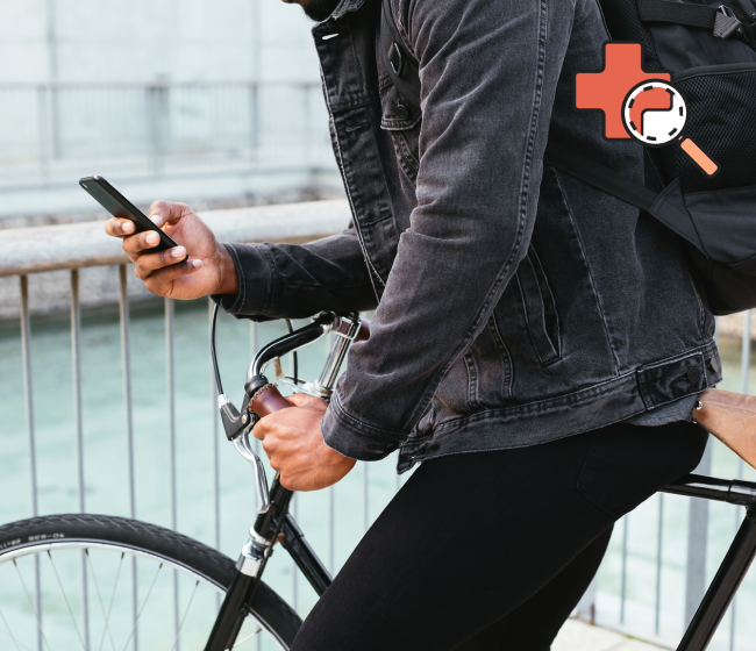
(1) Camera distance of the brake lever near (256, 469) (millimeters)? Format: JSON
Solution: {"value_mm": 1756}
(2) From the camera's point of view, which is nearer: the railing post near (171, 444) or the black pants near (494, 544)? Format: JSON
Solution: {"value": "black pants"}
